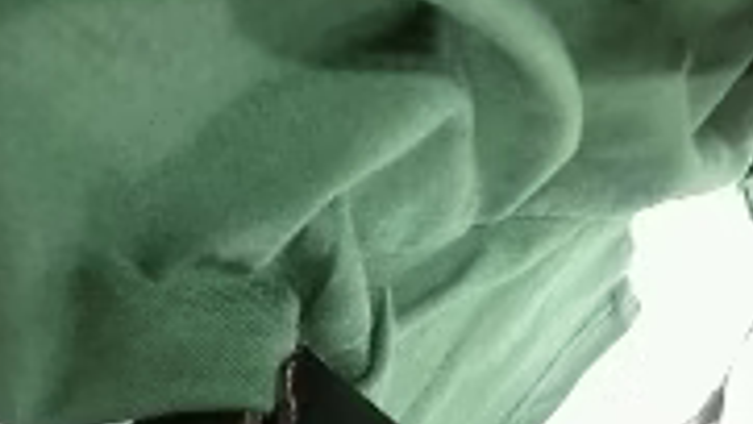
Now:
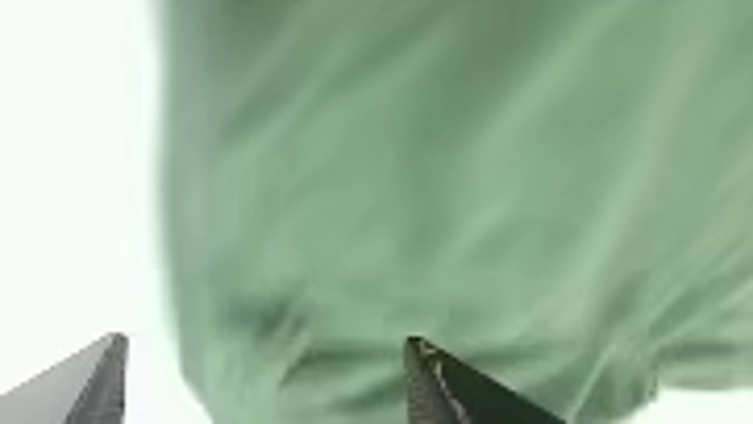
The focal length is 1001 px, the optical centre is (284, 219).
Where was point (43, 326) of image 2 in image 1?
out of view
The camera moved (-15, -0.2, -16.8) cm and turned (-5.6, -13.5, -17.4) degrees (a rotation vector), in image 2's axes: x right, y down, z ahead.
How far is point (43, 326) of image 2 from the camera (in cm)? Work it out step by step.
In image 1: out of view, so can't triangulate
Depth by eye ≈ 24.3 cm
